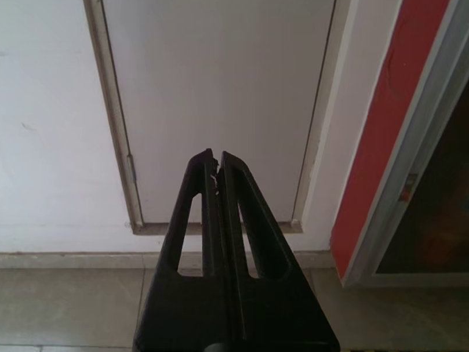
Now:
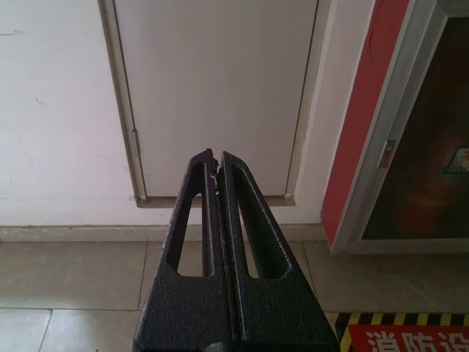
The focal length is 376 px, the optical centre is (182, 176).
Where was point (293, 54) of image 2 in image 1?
[302, 76]
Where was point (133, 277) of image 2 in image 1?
[129, 309]
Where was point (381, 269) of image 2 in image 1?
[395, 301]
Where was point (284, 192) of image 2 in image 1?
[290, 218]
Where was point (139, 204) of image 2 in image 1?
[135, 231]
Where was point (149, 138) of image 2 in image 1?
[145, 163]
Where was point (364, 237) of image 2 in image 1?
[379, 271]
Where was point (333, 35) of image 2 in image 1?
[348, 56]
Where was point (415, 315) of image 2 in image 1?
out of view
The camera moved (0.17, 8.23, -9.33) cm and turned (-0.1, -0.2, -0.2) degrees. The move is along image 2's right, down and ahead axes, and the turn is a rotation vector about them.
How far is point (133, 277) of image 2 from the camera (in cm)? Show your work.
Match in image 1: (129, 309)
Lens distortion: small
Without the rotation = (129, 309) rotated by (0.1, 0.2, 0.2) degrees = (130, 308)
Shift in y = 308 - 277 = 31 px
Pixels from centre = 308 - 176 = 132 px
Depth = (focal length * move down - pixels from centre * move ahead) / shift = (376 * 8.23 - 132 * (-9.33)) / 31 = (3094.48 - (-1231.56)) / 31 = 4326.04 / 31 = 139.5 cm
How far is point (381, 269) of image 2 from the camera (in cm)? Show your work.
Match in image 1: (395, 301)
Lens distortion: small
Without the rotation = (395, 301) rotated by (0.1, 0.2, 0.2) degrees = (396, 301)
Shift in y = 301 - 269 = 32 px
Pixels from centre = 301 - 176 = 125 px
Depth = (focal length * move down - pixels from centre * move ahead) / shift = (376 * 8.23 - 125 * (-9.33)) / 32 = (3094.48 - (-1166.25)) / 32 = 4260.73 / 32 = 133.1 cm
